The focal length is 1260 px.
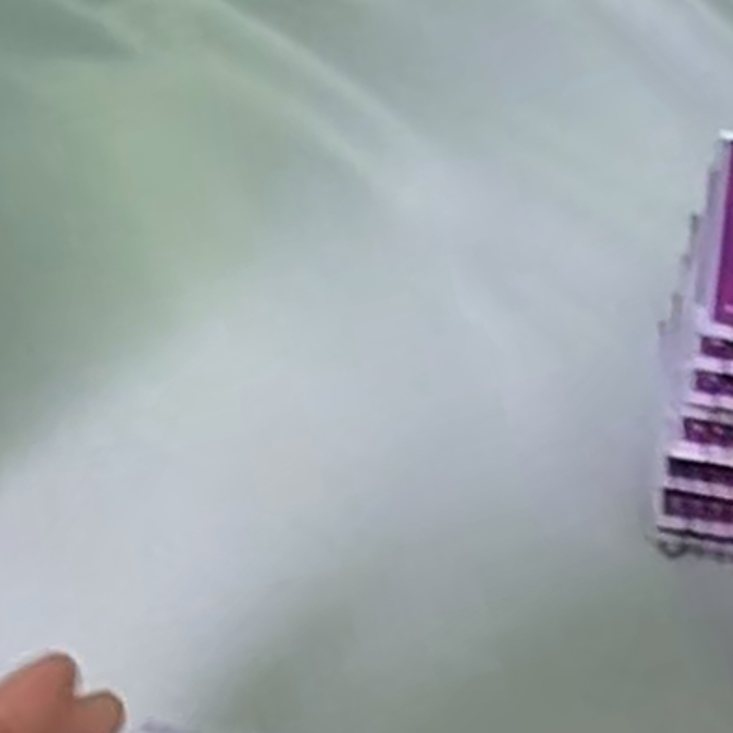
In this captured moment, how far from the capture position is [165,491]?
0.45m

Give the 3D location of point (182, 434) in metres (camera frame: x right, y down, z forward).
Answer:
(-0.068, 0.025, 0.463)

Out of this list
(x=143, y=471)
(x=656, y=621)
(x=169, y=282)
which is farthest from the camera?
(x=169, y=282)

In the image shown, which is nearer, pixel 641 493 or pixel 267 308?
pixel 641 493

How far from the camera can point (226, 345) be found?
0.49 m

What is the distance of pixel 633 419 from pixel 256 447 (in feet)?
0.44

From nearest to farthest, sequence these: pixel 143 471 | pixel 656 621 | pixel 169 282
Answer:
1. pixel 656 621
2. pixel 143 471
3. pixel 169 282

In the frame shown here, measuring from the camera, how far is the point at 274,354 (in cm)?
48.4

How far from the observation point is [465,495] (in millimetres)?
444

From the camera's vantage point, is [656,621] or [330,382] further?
[330,382]

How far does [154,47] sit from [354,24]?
9.9 cm

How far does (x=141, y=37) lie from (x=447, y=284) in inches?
8.58

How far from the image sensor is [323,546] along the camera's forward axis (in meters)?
0.43

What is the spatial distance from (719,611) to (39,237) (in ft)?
0.98

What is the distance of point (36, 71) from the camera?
59.0cm

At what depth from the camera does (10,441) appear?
1.488 feet

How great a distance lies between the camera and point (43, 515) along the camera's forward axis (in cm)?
43.6

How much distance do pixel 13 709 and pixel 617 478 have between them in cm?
23.2

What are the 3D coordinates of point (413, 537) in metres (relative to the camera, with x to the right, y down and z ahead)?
(0.016, 0.059, 0.435)

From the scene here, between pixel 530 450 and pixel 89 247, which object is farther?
pixel 89 247

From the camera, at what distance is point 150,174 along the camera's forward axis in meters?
0.54

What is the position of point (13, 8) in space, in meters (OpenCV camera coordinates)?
(-0.178, -0.180, 0.620)
